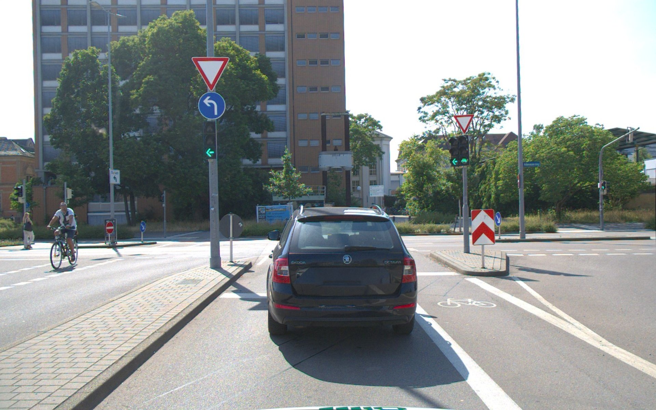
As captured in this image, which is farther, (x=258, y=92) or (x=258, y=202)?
(x=258, y=202)

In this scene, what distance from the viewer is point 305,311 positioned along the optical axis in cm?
553

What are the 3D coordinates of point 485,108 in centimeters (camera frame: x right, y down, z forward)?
(1736, -1017, 6289)

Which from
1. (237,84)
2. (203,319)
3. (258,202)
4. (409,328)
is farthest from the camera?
(258,202)

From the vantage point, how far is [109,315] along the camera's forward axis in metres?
7.08

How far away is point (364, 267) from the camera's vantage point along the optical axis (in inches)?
218

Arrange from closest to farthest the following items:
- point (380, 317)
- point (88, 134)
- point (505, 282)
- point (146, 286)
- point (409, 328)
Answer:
point (380, 317), point (409, 328), point (146, 286), point (505, 282), point (88, 134)

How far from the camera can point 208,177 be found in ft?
166

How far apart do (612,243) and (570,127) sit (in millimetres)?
26002

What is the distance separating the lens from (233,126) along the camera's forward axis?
5444 centimetres

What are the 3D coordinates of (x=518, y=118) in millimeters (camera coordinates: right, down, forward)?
(8184, -3490, 24329)

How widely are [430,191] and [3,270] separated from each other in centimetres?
5969

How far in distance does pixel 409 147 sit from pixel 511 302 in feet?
230

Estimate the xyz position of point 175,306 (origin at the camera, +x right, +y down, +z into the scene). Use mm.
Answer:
(-2189, 1386, 7664)

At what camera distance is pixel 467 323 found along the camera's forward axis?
7.19 meters

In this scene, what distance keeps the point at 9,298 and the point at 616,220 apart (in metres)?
42.7

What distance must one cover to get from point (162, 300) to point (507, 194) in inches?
1611

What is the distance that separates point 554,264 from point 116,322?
1070cm

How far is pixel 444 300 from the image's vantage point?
8802mm

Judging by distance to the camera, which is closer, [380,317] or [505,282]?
[380,317]

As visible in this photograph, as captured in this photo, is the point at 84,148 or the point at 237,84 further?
the point at 237,84

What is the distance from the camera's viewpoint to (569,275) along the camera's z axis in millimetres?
11668

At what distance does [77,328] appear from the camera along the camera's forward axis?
6.30 metres
